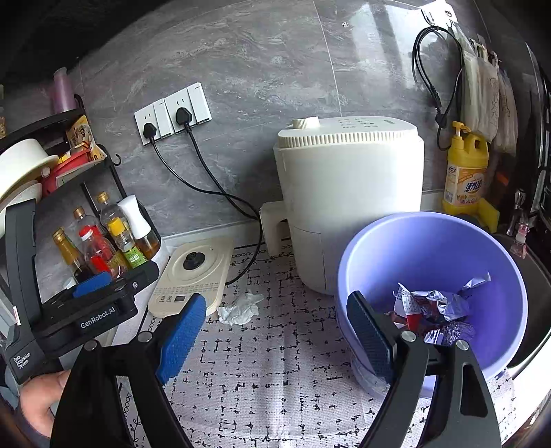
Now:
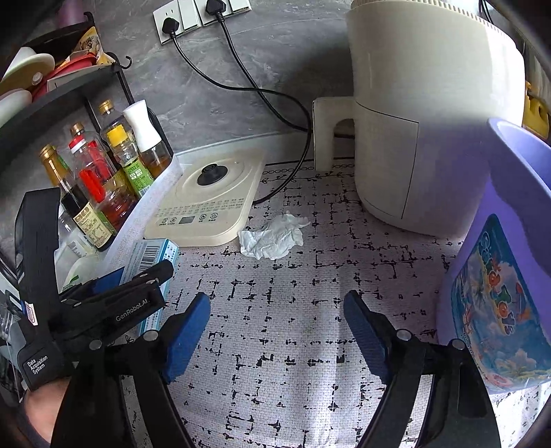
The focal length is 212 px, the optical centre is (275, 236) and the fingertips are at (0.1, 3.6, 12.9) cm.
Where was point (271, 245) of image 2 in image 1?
[238, 316]
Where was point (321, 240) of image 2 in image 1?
[272, 309]
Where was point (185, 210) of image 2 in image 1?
[177, 290]
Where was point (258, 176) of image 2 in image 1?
[227, 263]
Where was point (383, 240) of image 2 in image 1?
[316, 304]
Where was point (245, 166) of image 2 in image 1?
[217, 253]
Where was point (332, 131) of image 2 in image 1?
[276, 227]
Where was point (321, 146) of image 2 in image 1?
[270, 240]
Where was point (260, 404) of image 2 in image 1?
[239, 413]
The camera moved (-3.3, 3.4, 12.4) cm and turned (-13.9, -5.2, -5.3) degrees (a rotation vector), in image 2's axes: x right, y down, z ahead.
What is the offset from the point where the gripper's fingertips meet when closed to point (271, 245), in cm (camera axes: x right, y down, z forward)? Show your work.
Same point in image 1: (238, 316)
Lens distortion: too large to triangulate
Depth ≈ 22.4 cm
Right of the camera = (x − centre x) × depth / focal length = (271 − 275) × 22.4 / 212 = -0.4 cm
Down from the camera = (y − centre y) × depth / focal length = (245 − 236) × 22.4 / 212 = 1.0 cm
From the fingertips = (right, down, depth) − fingertips = (-0.4, 1.0, 22.4) − (0.1, 3.6, 12.9) = (-0.5, -2.6, 9.5) cm
Would the fingertips close on that exact spot? no
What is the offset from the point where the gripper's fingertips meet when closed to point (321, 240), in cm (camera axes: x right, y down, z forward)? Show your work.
Same point in image 1: (272, 309)
Lens distortion: small
Corrected for the turn = (272, 309) rotated by (13.9, 5.2, 5.3) degrees = (287, 255)
Parallax in x = 287 − 321 = -34 px
Pixels from centre = 287 − 275 = 12 px
Depth = (focal length × move right − pixels from centre × move ahead) / parallax = (212 × (-3.3) − 12 × 12.4) / (-34) = (-699.6 − 148.8) / (-34) = -848.4 / (-34) = 25.0 cm
Right of the camera = (x − centre x) × depth / focal length = (321 − 275) × 25.0 / 212 = 5.4 cm
Down from the camera = (y − centre y) × depth / focal length = (240 − 236) × 25.0 / 212 = 0.5 cm
From the fingertips = (right, down, depth) − fingertips = (5.4, 0.5, 25.0) − (0.1, 3.6, 12.9) = (5.3, -3.1, 12.1) cm
Would the fingertips close on that exact spot? no
